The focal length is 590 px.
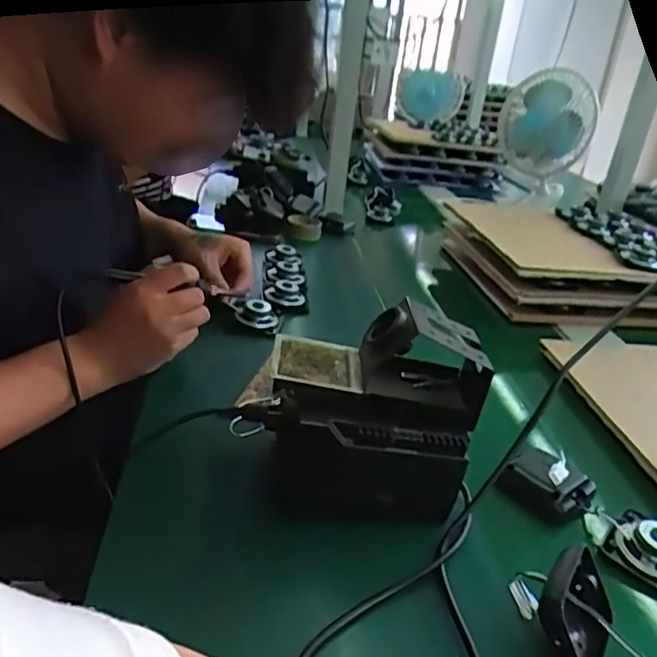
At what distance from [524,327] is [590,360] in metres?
0.108

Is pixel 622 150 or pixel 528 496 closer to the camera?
pixel 528 496

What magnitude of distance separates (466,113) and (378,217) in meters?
1.052

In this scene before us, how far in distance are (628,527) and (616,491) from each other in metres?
0.089

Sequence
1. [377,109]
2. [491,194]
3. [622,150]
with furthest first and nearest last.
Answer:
[377,109] > [491,194] > [622,150]

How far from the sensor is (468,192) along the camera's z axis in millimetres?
1595

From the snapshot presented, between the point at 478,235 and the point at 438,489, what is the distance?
0.581 m

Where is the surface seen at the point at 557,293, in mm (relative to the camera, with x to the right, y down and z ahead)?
(326, -49, 836)

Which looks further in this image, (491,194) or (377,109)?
(377,109)

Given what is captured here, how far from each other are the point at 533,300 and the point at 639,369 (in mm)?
190

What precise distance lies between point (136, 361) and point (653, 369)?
71.3cm

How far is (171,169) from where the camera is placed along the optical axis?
793mm

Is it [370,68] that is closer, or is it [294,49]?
[294,49]

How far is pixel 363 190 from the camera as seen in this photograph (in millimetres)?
1518

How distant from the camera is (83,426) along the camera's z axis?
2.059ft

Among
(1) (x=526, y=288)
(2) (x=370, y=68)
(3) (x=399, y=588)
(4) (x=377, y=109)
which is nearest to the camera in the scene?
(3) (x=399, y=588)

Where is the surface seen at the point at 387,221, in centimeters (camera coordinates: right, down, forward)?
(12.7, -22.9, 125.7)

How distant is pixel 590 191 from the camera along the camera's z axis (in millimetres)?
1454

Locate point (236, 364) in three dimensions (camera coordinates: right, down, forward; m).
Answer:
(-0.121, 0.048, 0.777)

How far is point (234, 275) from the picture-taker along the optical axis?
795mm

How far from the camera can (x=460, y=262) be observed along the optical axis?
3.361 feet

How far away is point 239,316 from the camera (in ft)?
2.474

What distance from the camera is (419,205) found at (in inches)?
64.01
